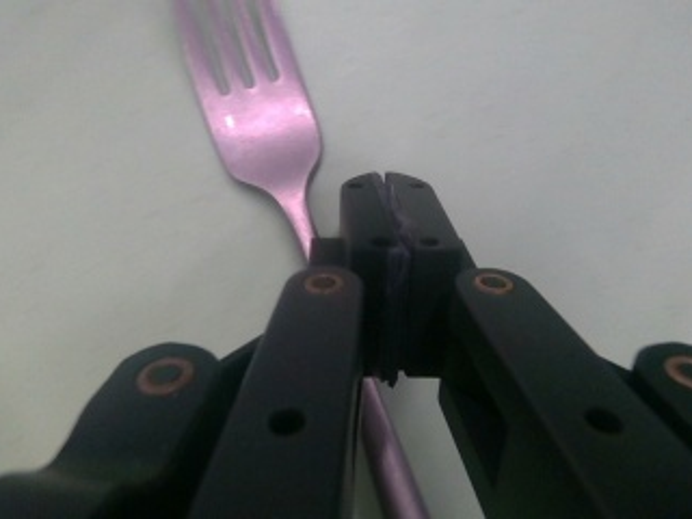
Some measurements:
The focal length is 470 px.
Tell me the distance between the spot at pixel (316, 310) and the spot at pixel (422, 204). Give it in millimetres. roughly 36 millimetres
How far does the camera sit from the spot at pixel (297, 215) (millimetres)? roughly 109 millimetres
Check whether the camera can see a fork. yes
